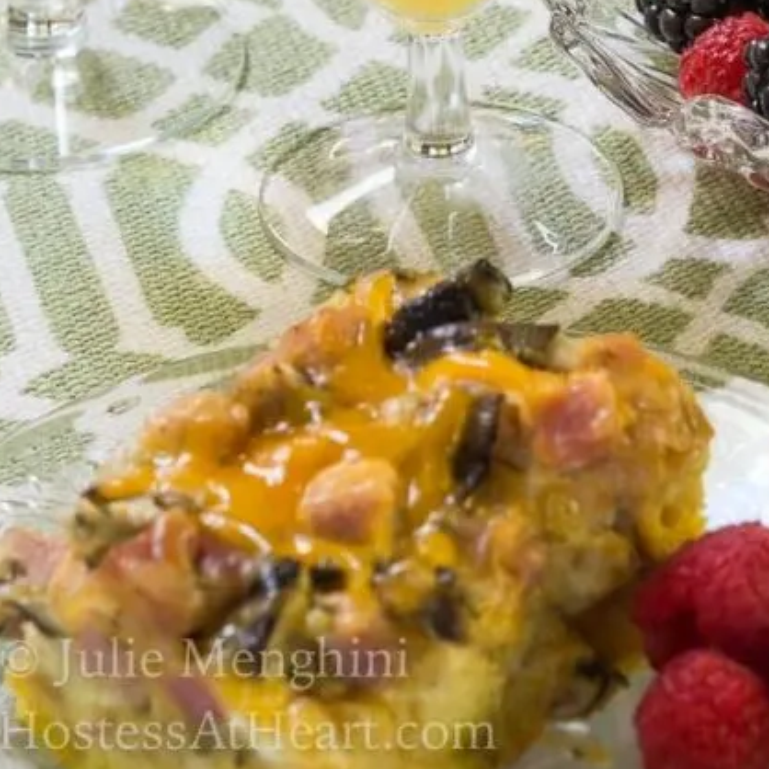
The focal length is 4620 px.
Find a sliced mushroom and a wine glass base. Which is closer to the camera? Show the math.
Sliced mushroom: at (446, 309), depth ≈ 66.0 cm
Wine glass base: at (444, 201), depth ≈ 78.8 cm
Comparison: 66.0 < 78.8
Closer: sliced mushroom
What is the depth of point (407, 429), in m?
0.643
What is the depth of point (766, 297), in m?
0.755
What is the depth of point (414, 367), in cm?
65.5
